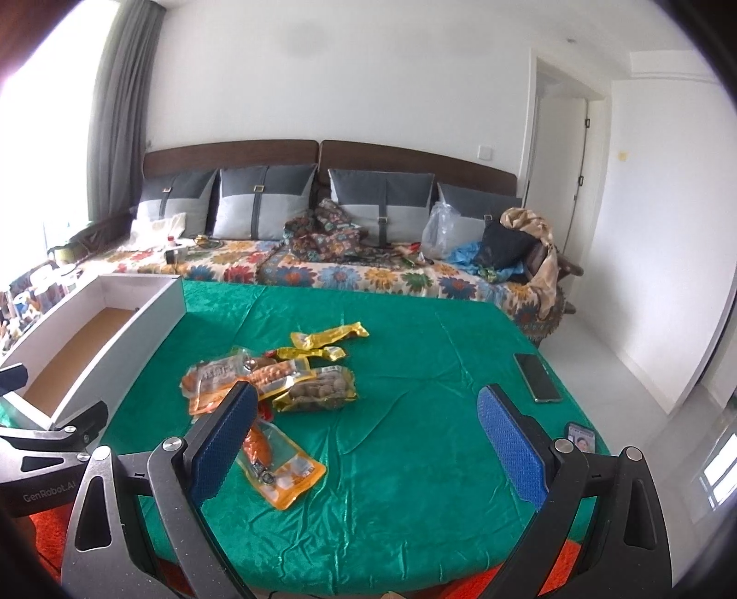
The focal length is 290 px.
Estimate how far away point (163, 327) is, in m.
0.511
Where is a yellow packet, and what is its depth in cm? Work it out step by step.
Position in the image: (318, 340)
Opposite edges: (292, 342), (366, 330)
Apparent size = sqrt((366 - 292)^2 + (342 - 330)^2) = 75 px
Actual size: about 16.0 cm
Depth = focal length * actual size / apparent size = 290 * 16.0 / 75 = 61.9 cm
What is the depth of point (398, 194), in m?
1.460
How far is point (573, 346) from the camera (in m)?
1.682
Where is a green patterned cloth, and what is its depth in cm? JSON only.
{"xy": [415, 504], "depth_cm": 29.4}
